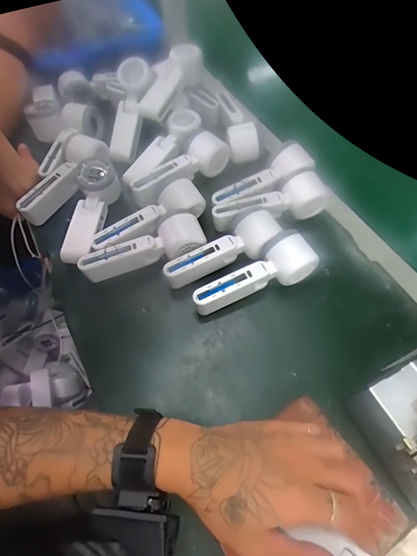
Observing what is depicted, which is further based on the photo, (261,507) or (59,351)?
(59,351)

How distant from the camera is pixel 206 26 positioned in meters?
0.686

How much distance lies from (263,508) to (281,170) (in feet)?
1.340

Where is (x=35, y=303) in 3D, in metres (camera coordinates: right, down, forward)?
(-0.454, 0.066, 0.820)

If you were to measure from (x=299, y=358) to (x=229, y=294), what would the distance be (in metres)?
0.112

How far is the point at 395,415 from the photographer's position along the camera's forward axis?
275 mm

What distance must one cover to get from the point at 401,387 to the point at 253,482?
6.36 inches

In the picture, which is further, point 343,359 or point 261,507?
point 343,359

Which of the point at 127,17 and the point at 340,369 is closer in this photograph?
the point at 340,369

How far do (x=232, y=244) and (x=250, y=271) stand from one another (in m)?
0.044

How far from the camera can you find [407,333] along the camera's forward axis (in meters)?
0.386

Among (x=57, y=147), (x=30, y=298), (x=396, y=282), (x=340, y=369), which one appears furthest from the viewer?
(x=30, y=298)

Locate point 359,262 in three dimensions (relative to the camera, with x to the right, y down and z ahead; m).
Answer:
(0.208, -0.021, 0.429)

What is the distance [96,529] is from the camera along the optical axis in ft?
1.383

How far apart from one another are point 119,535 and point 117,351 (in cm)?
26.5

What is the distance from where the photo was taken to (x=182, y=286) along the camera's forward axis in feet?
1.353

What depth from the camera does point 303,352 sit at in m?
0.379

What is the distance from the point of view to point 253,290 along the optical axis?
40.5 centimetres

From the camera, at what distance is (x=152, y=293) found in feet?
1.349

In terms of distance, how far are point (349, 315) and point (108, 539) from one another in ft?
1.440

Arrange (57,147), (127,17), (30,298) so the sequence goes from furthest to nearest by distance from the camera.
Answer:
(30,298)
(127,17)
(57,147)

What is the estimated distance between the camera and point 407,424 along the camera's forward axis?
0.890 ft

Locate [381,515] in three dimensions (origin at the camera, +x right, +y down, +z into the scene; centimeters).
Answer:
(14.9, 20.5, 26.9)
